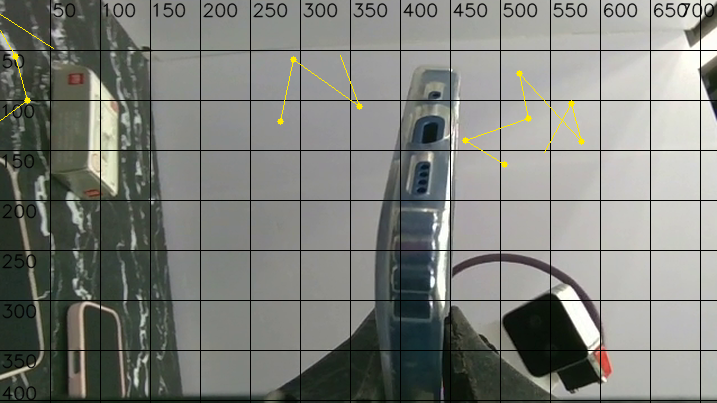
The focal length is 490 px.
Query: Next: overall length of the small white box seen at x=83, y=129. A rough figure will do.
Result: 124 millimetres
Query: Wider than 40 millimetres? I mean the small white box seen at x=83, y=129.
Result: yep
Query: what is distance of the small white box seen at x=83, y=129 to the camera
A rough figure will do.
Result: 435 millimetres
